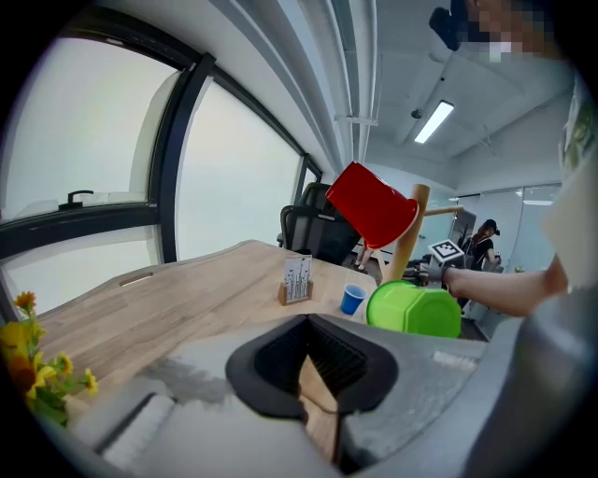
How far into the scene is the red cup near (372, 203), counting from the camera? Answer in inches. Tell me briefly.
=> 4.6 inches.
ok so the surface at (335, 331) and the wooden mug tree near (408, 246), which one is further away from the camera in this shot
Answer in a sentence.
=> The farther one is the wooden mug tree near (408, 246).
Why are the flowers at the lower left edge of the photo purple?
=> The flowers are not purple; they are mainly yellow, with some orange.
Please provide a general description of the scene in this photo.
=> The photo shows a wooden table in a bright room with large windows on the left, viewed past a gripper in the foreground. Red and green cups are by a wooden stand, a smaller blue cup is on the table, and yellow flowers are at the lower left. A black office chair is behind the table, and a person in a dark cap is visible in the background.
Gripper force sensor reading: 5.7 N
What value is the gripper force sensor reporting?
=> 5.7 N
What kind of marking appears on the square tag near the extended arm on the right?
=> The tag bears a black-and-white blocky pattern.
